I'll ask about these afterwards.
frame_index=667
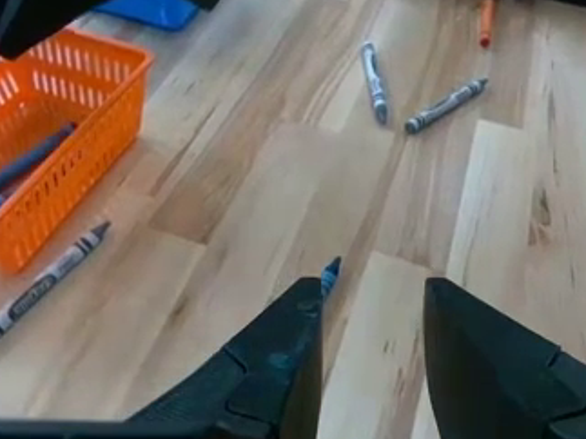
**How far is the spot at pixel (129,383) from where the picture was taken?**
0.283 meters

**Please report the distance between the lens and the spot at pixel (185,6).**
0.456 meters

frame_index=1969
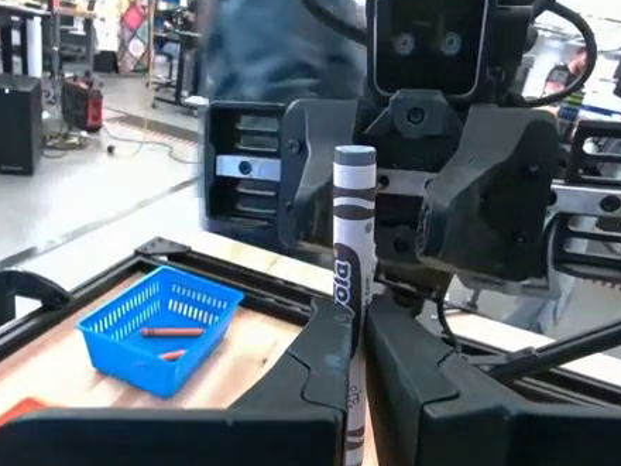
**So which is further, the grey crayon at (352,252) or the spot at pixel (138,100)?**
the spot at pixel (138,100)

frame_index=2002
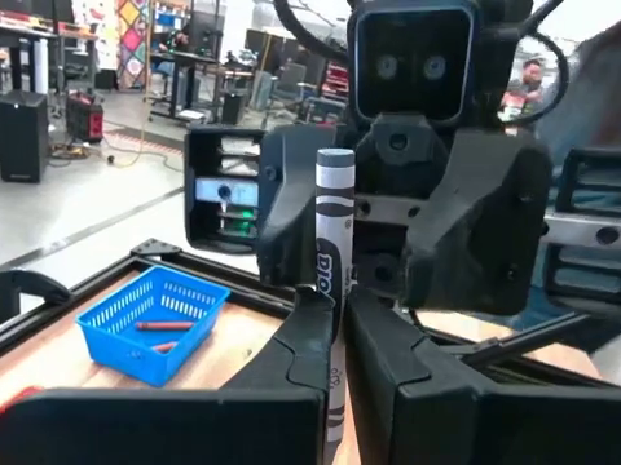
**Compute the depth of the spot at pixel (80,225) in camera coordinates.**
2.666 meters

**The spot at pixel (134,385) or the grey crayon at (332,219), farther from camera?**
the spot at pixel (134,385)

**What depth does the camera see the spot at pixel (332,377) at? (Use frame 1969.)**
0.066 meters

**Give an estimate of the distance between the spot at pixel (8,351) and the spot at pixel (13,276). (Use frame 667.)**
0.044 meters

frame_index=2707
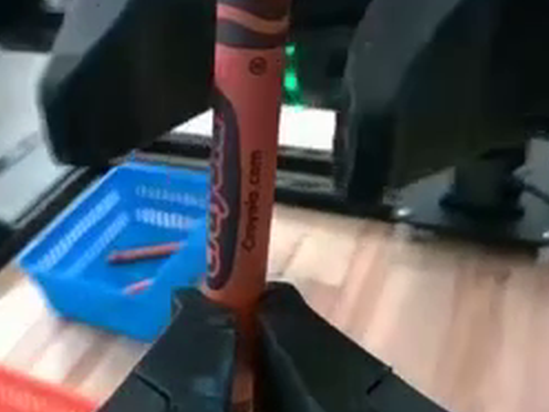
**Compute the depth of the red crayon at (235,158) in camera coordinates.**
0.089 meters

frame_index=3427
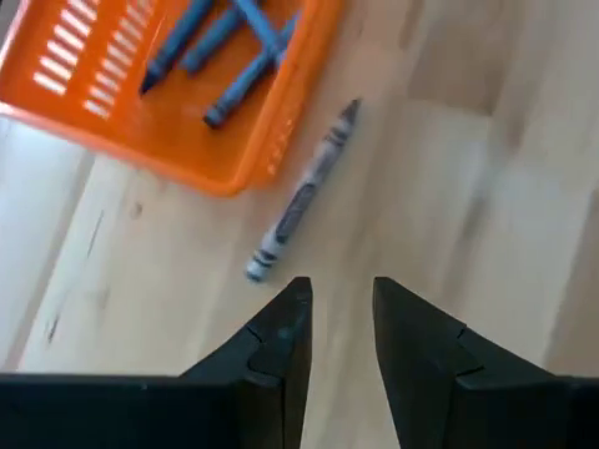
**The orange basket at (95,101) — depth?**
0.190 meters

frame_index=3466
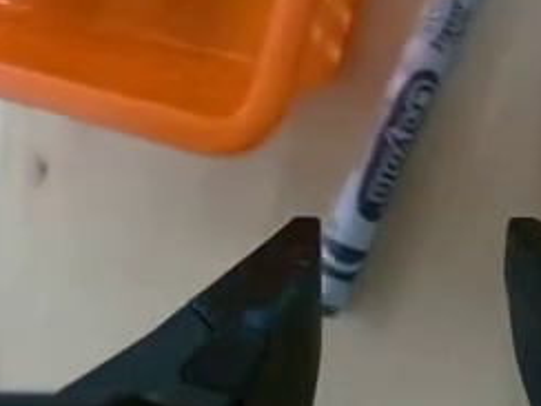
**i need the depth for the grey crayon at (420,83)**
0.125 meters

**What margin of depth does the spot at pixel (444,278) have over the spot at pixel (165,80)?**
0.021 meters

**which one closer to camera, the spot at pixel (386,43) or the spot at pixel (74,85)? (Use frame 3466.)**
the spot at pixel (74,85)

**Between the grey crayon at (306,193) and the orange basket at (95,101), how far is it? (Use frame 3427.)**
0.109 meters

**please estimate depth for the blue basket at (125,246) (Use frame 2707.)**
0.614 meters

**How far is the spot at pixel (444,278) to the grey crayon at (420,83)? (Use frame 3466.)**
0.036 meters

